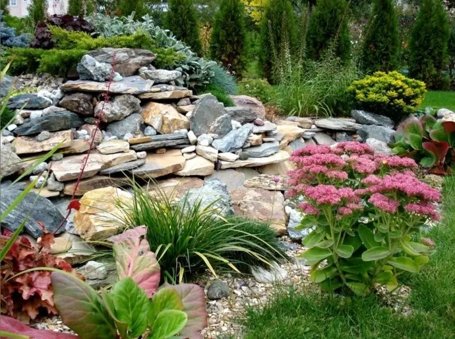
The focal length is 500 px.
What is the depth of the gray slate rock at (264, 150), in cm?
558.6
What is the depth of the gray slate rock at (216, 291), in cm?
309.3
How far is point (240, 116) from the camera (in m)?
6.004
